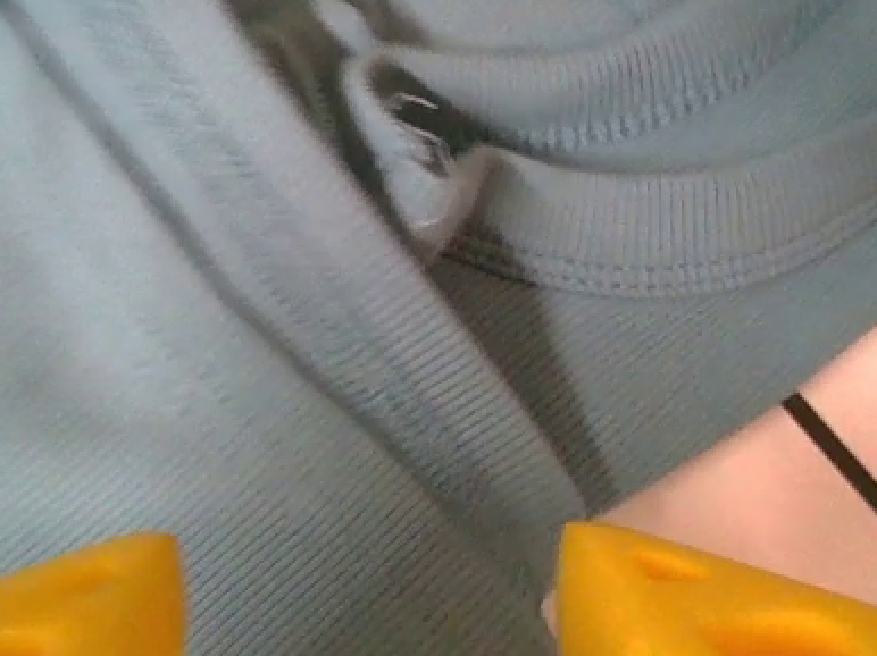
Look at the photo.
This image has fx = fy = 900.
### Where should a robot be, left or right of the stitched neckline, to pull it away from the side edge of the picture it's nearest?
1: left 2: right
1

### Suppose the left side of the image were blacked out. Would the stitched neckline be hidden?
1: yes 2: no
2

